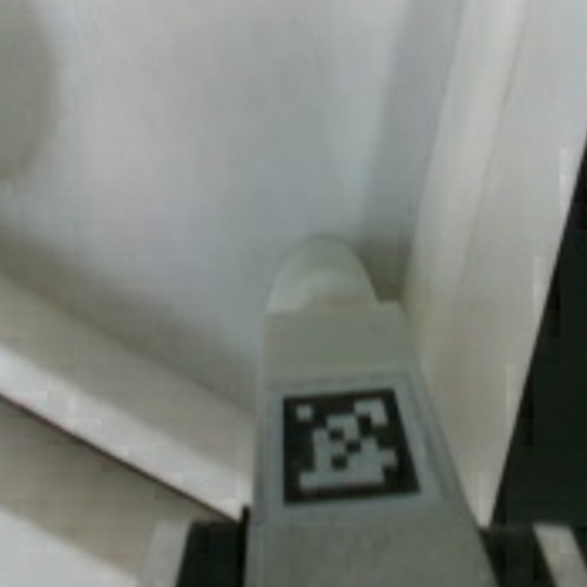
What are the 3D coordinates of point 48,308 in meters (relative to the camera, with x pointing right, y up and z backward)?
(-0.067, -0.002, -0.150)

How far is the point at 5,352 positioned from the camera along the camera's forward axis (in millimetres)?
130

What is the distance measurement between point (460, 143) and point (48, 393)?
0.102 metres

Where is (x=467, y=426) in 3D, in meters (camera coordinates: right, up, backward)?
(0.043, -0.019, -0.130)

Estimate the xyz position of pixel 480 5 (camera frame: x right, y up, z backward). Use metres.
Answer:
(0.045, 0.039, -0.126)

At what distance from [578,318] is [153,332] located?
0.402 ft

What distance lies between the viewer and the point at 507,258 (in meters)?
0.124

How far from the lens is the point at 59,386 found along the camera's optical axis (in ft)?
0.428

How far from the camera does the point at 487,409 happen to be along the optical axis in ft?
0.424

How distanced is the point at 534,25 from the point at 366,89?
43mm

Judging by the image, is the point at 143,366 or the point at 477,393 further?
the point at 143,366

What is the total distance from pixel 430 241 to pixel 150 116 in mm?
76

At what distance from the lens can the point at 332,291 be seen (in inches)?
5.24

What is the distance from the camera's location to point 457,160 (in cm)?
12.3

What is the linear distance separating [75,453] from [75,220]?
0.115 feet

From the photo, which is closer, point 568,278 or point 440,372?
point 440,372

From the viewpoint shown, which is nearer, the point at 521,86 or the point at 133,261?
the point at 521,86

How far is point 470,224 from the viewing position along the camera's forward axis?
0.123 metres

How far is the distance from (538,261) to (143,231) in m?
0.102

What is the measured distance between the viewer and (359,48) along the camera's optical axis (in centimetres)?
14.1

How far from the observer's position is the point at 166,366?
0.504 feet
